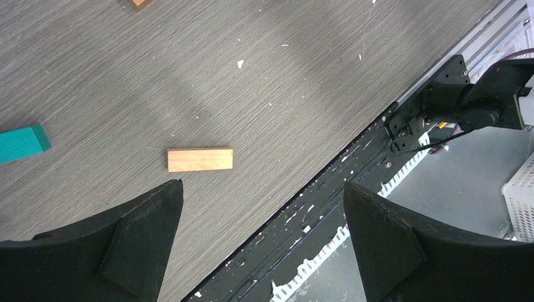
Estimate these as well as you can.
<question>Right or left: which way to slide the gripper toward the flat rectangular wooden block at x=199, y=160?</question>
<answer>Left</answer>
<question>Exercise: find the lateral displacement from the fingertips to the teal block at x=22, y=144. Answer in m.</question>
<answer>Left 0.214m</answer>
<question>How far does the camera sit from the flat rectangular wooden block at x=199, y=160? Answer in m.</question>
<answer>Approximately 0.315m</answer>
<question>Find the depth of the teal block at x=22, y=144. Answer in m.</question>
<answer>Approximately 0.238m</answer>
